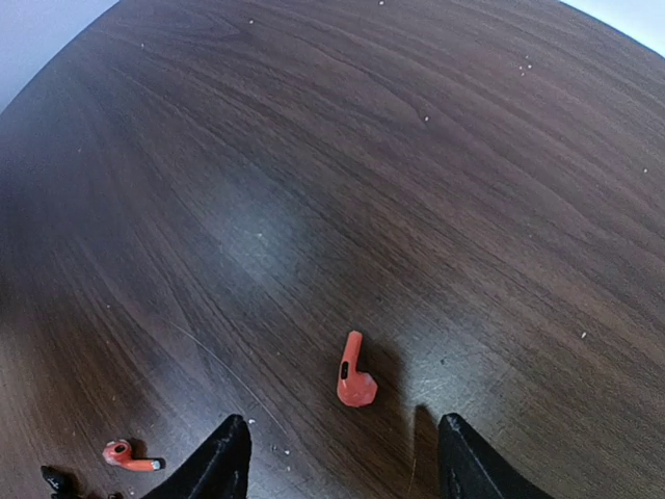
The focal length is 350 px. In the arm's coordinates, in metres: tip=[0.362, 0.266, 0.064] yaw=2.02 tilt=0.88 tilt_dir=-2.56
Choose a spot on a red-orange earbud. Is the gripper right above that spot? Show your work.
Red-orange earbud: pixel (356, 387)
Going straight down, the gripper lands at: (363, 426)
Error right in the image ~ -0.001 m
Error up in the image ~ 0.017 m
Image right, in the arm's axes = (cos(yaw), sin(yaw)) = (cos(2.02), sin(2.02)) = (-0.434, 0.901)
Image up, in the arm's axes = (-sin(yaw), cos(yaw)) = (-0.901, -0.434)
Move = error right * image right + error up * image up = -0.001 * (-0.434, 0.901) + 0.017 * (-0.901, -0.434) = (-0.015, -0.008) m
Target = tip + move = (0.362, 0.266) + (-0.015, -0.008) = (0.347, 0.258) m
Distance to move = sqrt((-0.015)**2 + (-0.008)**2) = 0.017 m
Lined up (within 0.02 m)? 0.017 < 0.02, so yes
